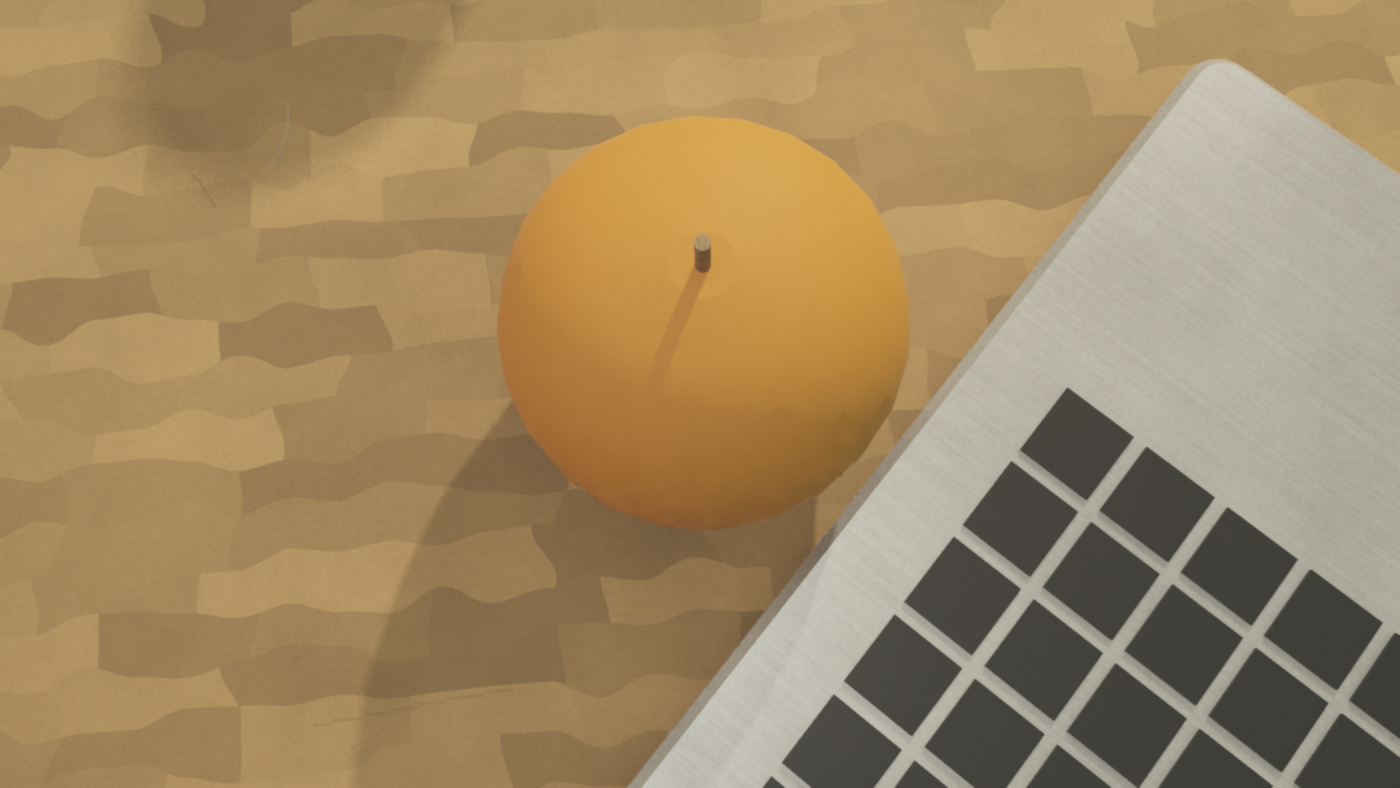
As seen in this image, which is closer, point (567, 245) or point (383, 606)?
point (567, 245)

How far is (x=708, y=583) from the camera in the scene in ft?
0.767

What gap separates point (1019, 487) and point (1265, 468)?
49 mm

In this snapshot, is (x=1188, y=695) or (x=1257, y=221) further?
(x=1257, y=221)

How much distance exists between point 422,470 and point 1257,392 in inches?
6.68

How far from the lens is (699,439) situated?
179 mm

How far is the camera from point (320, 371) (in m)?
0.244

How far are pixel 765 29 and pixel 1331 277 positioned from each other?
0.130 meters

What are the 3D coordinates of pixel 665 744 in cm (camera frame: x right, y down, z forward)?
(-0.7, 6.6, 21.7)

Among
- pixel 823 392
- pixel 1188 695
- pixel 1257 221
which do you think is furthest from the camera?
pixel 1257 221

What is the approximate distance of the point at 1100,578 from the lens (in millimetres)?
221

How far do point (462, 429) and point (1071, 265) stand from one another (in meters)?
0.130

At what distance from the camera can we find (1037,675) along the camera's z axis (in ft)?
0.712

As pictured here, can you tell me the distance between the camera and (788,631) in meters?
0.220

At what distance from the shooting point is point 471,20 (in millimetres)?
261

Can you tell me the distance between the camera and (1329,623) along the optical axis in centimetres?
21.9

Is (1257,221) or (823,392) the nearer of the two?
(823,392)

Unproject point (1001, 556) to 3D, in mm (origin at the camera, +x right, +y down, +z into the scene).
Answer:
(58, 31, 223)

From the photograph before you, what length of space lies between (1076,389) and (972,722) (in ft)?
0.224

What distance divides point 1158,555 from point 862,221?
0.092 meters

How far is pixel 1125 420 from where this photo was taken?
8.98 inches

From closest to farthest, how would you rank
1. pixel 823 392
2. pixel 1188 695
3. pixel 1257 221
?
pixel 823 392 → pixel 1188 695 → pixel 1257 221

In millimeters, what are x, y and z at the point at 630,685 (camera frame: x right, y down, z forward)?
(-14, 58, 230)
